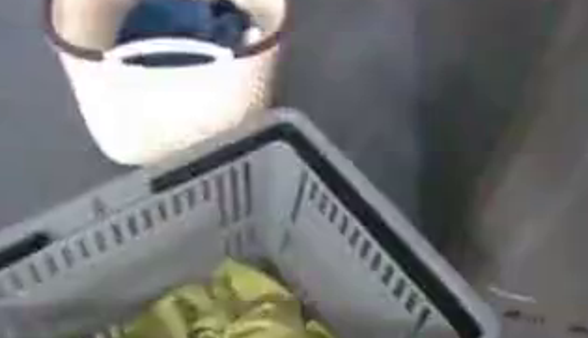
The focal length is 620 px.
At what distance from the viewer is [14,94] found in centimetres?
86.3

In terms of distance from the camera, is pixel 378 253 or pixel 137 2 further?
pixel 137 2

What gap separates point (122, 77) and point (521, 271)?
0.434 metres

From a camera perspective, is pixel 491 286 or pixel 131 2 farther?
pixel 131 2

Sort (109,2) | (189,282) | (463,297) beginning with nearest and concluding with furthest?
(463,297)
(189,282)
(109,2)

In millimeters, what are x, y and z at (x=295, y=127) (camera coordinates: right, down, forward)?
(1, -35, 558)

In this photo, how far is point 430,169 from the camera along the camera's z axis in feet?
2.624

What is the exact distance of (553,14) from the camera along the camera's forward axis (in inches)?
17.69

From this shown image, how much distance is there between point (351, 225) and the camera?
20.92 inches

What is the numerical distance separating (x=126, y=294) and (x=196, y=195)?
121mm

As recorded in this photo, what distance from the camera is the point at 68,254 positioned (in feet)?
1.674

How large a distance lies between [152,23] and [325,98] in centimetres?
25.7

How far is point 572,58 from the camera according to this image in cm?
41.6

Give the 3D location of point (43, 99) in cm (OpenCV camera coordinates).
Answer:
(-35.0, -9.5, 85.7)

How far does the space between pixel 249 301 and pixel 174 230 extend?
11.7 centimetres

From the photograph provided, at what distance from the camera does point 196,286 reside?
2.041 ft

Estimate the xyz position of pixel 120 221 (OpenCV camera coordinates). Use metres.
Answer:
(-0.150, 0.046, 0.523)

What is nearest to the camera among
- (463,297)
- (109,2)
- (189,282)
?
(463,297)

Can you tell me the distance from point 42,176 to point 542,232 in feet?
1.906

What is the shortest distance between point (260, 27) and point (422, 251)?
0.457m

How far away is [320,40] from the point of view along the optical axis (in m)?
0.968

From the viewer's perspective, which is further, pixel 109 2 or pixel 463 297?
pixel 109 2

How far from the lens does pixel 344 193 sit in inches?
20.96
